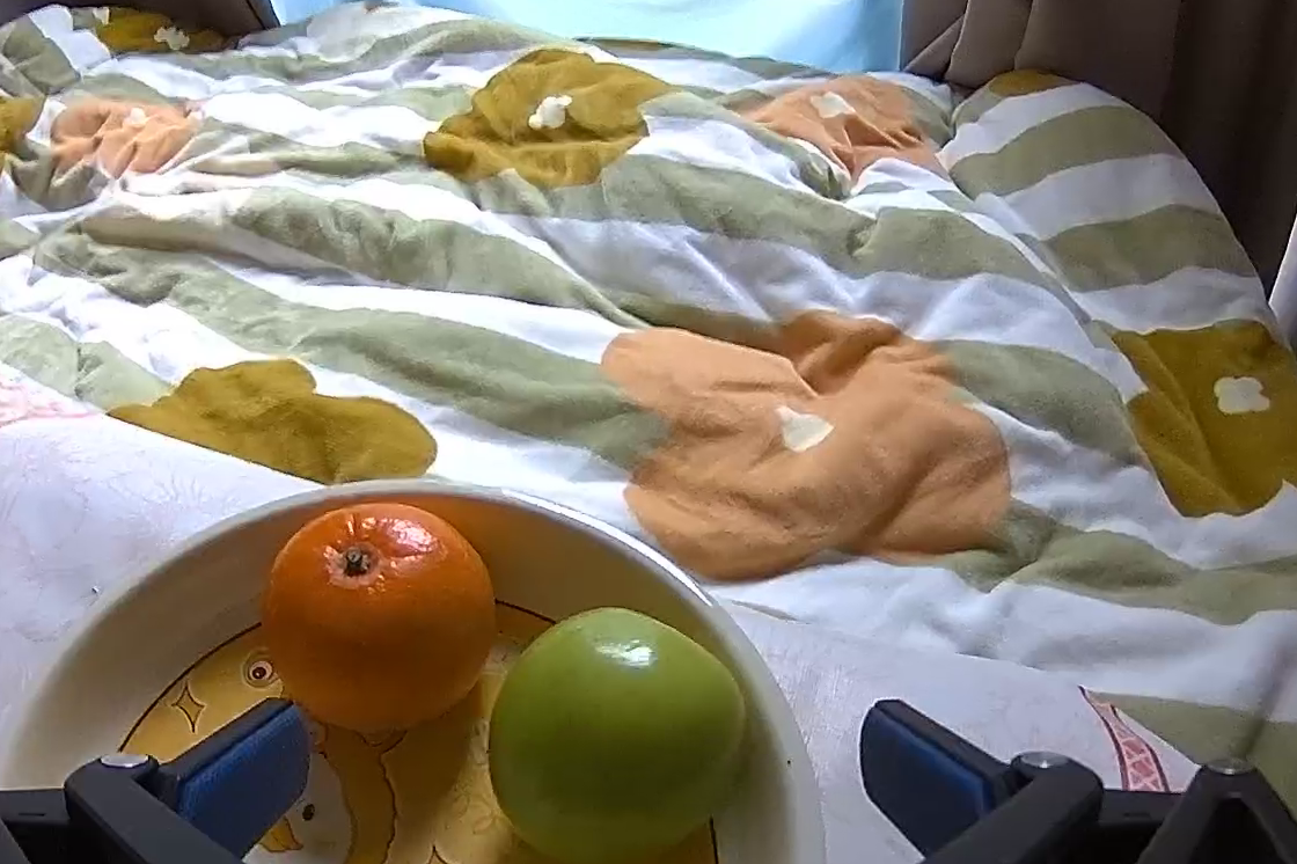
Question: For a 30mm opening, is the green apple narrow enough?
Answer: no

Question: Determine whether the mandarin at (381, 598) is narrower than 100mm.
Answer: yes

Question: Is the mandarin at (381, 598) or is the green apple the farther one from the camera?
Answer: mandarin

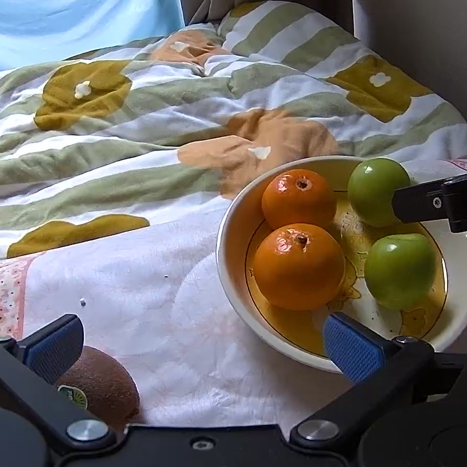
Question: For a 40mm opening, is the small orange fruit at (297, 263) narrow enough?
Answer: no

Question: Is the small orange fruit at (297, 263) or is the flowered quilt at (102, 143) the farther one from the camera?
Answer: flowered quilt

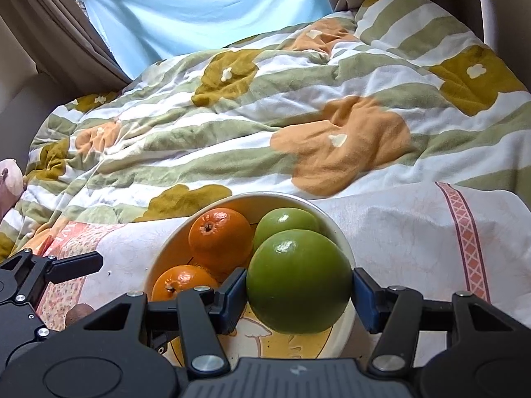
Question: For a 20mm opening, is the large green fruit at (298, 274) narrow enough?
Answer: no

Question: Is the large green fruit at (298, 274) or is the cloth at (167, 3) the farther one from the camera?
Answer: cloth

